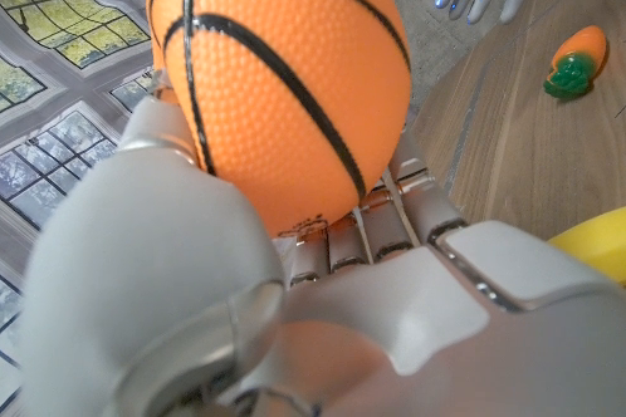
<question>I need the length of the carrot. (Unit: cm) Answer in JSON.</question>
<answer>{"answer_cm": 8}</answer>
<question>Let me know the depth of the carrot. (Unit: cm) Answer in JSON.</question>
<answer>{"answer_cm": 27}</answer>
